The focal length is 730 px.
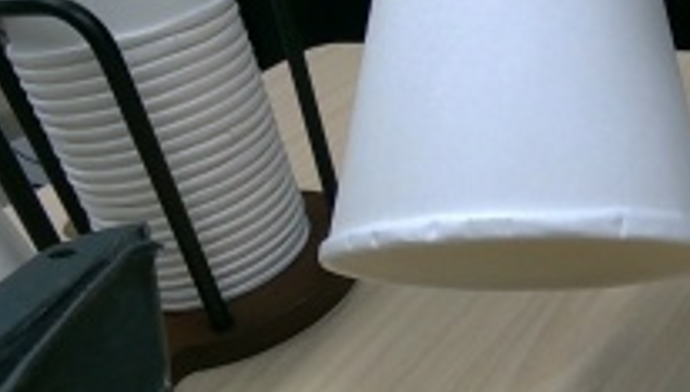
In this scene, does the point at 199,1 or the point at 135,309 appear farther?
the point at 199,1

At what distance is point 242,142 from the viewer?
0.254 metres

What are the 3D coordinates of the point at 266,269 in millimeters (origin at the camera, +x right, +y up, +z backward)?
(-27, -27, -272)

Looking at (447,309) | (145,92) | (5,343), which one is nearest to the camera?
(5,343)

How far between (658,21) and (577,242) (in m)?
0.049

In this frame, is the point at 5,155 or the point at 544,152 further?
the point at 5,155

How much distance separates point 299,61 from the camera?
0.264 m

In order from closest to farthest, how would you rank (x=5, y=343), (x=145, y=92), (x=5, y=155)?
(x=5, y=343)
(x=5, y=155)
(x=145, y=92)

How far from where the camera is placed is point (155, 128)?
0.237m

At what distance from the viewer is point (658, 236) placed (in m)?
0.111

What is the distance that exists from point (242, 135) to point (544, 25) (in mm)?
148

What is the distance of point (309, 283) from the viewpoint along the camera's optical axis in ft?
0.882

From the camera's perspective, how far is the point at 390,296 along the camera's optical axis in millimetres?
268

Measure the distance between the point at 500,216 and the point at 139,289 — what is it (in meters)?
0.055

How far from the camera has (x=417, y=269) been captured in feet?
0.463

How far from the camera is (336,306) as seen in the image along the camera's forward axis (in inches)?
10.67

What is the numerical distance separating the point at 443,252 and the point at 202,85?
0.137 m

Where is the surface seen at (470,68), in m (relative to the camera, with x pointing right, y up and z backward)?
(0.022, 0.022, -0.123)

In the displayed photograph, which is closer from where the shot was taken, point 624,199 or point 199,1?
point 624,199

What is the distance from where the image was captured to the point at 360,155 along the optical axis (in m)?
0.137

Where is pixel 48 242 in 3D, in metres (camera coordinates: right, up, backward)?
(-0.078, -0.013, -0.210)

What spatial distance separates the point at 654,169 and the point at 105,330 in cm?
8.7

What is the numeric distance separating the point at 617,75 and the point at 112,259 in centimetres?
8.6
